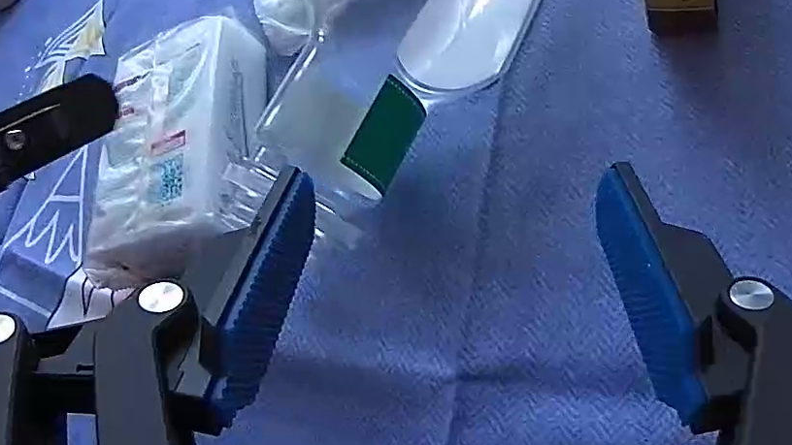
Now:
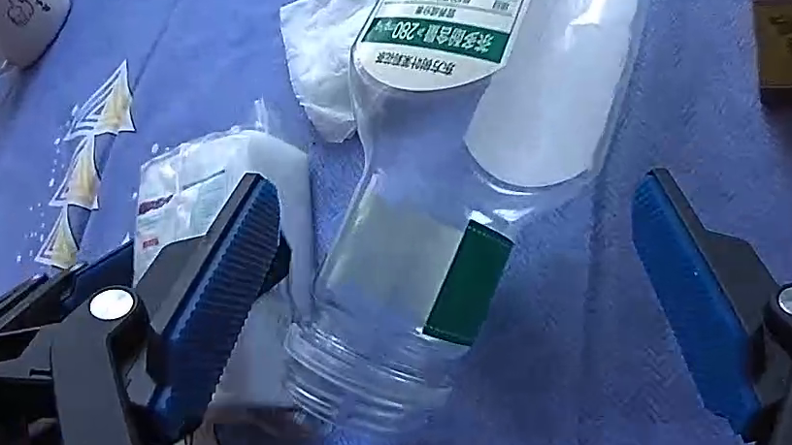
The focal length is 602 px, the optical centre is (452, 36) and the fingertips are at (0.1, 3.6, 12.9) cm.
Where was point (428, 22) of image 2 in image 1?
out of view
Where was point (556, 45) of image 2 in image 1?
out of view
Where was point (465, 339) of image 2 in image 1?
[377, 181]
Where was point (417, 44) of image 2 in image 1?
out of view
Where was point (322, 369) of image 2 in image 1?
[256, 190]
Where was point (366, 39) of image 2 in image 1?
out of view
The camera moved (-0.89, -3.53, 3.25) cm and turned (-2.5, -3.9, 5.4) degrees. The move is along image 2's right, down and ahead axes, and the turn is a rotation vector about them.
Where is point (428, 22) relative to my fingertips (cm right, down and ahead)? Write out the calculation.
Match in image 1: out of view, so can't triangulate
Depth ≈ 13.5 cm
Right of the camera = (x - centre x) · depth / focal length = (428 - 452) · 13.5 / 602 = -0.5 cm
Down from the camera = (y - centre y) · depth / focal length = (22 - 36) · 13.5 / 602 = -0.3 cm
From the fingertips = (right, down, depth) - fingertips = (-0.5, -0.3, 13.5) - (0.1, 3.6, 12.9) = (-0.6, -3.9, 0.6) cm
If I closed now, would that point be between the fingertips? no
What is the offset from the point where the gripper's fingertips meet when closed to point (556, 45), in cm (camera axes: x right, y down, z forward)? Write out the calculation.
Match in image 1: out of view, so can't triangulate
Depth ≈ 13.8 cm
Right of the camera = (x - centre x) · depth / focal length = (556 - 452) · 13.8 / 602 = 2.4 cm
Down from the camera = (y - centre y) · depth / focal length = (45 - 36) · 13.8 / 602 = 0.2 cm
From the fingertips = (right, down, depth) - fingertips = (2.4, 0.2, 13.8) - (0.1, 3.6, 12.9) = (2.3, -3.4, 0.9) cm
If I closed now, would that point be between the fingertips? no
